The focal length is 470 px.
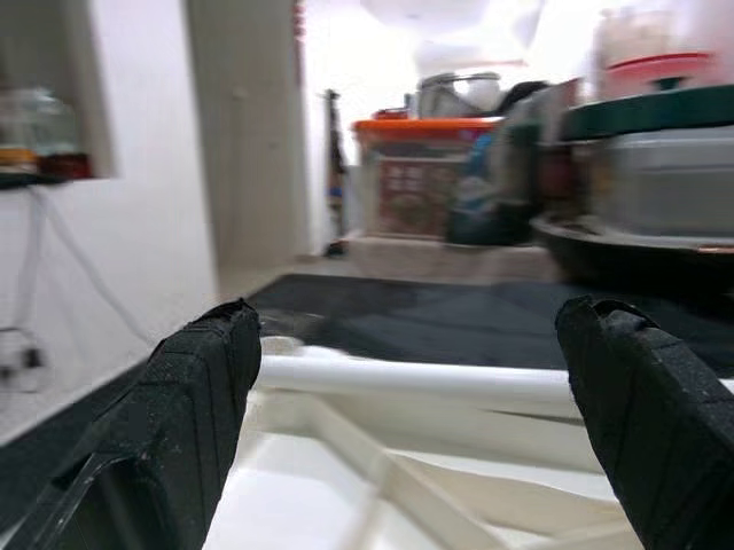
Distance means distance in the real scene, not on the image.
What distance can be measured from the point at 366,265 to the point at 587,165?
49.0 cm

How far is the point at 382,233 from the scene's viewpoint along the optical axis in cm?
105.9

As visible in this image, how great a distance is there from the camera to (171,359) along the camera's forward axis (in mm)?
73

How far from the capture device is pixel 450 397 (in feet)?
1.061

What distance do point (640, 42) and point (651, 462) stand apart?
1.195 m

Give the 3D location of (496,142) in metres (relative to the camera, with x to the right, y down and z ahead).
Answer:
(0.257, -0.259, 0.942)

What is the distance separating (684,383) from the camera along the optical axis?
6.8 cm

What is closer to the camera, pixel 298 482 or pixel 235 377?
pixel 235 377

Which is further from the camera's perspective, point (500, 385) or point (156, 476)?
point (500, 385)

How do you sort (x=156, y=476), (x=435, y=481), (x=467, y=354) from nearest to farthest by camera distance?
(x=156, y=476) < (x=435, y=481) < (x=467, y=354)

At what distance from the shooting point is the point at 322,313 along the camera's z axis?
610 millimetres

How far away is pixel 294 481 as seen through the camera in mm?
304

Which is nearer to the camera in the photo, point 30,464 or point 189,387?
point 189,387

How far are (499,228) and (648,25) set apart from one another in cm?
54.8

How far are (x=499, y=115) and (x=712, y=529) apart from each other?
0.994 metres

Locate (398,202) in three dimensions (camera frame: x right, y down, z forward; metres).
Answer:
(0.065, -0.150, 1.027)

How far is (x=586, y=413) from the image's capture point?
9.1 centimetres

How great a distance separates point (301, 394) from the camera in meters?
0.362

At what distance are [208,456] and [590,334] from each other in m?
0.072

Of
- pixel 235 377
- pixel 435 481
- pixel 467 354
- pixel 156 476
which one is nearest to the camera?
pixel 156 476

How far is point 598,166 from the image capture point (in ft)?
2.411

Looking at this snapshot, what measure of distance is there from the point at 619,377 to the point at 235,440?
0.070m

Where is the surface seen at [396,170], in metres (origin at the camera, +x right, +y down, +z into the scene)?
(0.059, -0.217, 1.009)
